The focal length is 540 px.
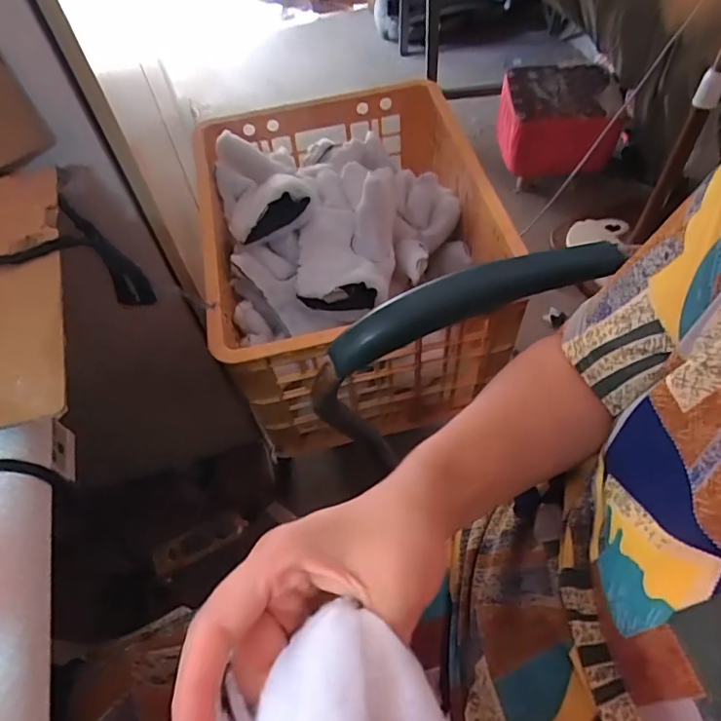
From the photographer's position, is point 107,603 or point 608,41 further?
point 608,41

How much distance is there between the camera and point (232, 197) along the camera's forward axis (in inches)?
31.86

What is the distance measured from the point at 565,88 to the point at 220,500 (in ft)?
4.125

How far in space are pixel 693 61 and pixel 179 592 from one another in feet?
4.330

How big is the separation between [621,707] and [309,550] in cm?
20.2

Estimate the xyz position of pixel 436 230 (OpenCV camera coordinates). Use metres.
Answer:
(0.113, -0.193, 0.807)

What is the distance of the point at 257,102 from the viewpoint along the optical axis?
172.6cm

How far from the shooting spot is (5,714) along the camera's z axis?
24.9 cm

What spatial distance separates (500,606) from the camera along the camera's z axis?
13.51 inches

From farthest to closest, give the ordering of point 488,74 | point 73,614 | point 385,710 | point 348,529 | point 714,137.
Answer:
point 488,74, point 714,137, point 73,614, point 348,529, point 385,710

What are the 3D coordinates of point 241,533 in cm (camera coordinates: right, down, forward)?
(-21.5, 31.2, 98.3)

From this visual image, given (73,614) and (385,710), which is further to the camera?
(73,614)

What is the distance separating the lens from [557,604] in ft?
1.057

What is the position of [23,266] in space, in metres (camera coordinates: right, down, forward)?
(-0.235, -0.066, 0.380)

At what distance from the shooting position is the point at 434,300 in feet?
1.393

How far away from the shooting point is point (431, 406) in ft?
2.708

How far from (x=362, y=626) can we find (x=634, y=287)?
22.6cm

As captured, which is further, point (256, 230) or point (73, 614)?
point (73, 614)

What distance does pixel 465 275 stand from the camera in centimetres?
42.8

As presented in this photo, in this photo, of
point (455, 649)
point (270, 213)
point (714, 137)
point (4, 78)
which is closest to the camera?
point (455, 649)

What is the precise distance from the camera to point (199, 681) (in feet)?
0.601

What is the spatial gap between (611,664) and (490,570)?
0.088 m

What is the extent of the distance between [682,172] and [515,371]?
1.008 meters
